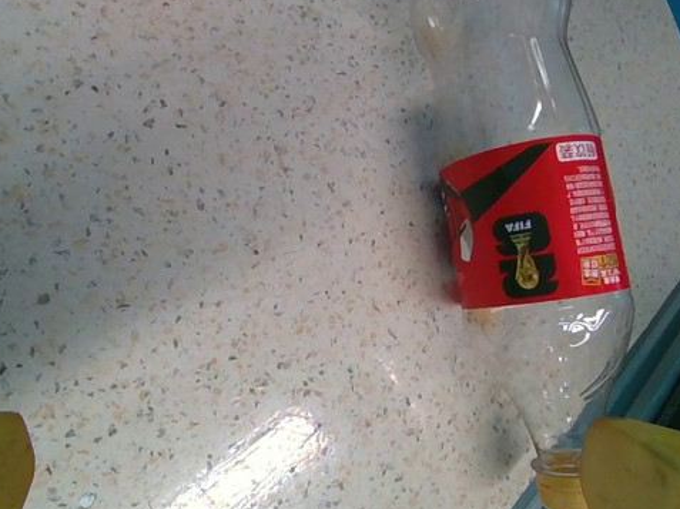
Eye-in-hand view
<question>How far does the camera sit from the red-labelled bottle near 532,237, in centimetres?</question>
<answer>Roughly 21.6cm.</answer>
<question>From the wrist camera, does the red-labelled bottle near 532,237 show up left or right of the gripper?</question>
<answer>Confirmed: right.</answer>
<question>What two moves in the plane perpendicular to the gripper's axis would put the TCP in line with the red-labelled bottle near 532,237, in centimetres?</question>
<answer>Move the gripper 8.8cm right and 2.3cm down.</answer>
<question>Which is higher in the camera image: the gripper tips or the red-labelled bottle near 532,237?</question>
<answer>The red-labelled bottle near 532,237 is higher in the camera image.</answer>
